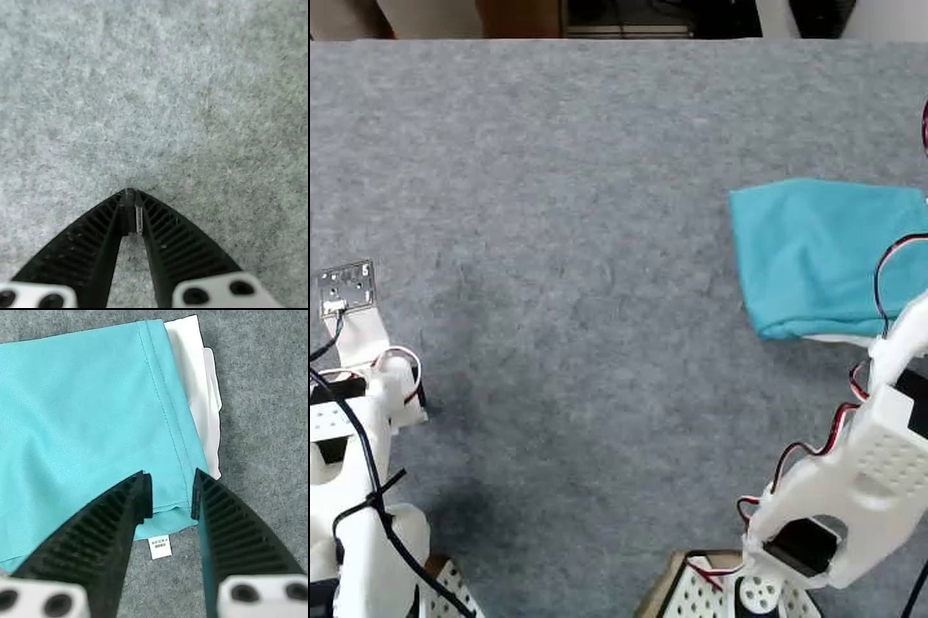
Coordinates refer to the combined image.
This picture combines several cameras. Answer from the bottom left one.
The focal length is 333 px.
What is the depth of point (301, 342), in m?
0.287
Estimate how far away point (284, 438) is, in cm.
28.6
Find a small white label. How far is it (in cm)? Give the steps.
Location: (160, 545)
Endpoints: (158, 536), (162, 557)
Apparent size = √((162 - 158)² + (557 - 536)²) = 21 px
Actual size ≈ 1.3 cm
Distance = focal length × actual size / apparent size = 333 × 1.3 / 21 = 20.6 cm
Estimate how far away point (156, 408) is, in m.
0.220
